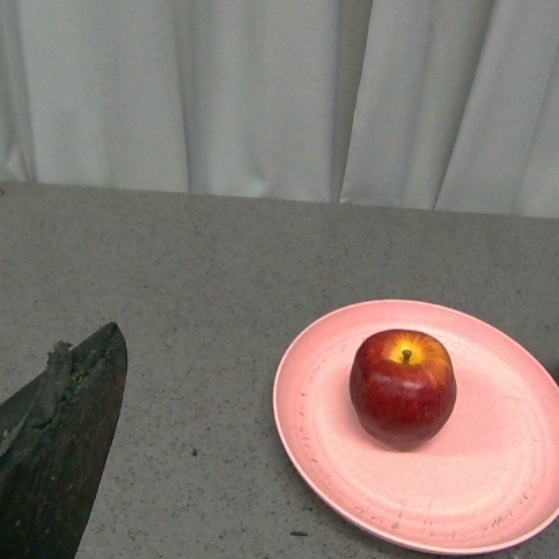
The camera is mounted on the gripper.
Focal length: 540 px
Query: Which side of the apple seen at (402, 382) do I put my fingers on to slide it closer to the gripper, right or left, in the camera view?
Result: right
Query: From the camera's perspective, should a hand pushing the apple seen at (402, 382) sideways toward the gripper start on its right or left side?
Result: right
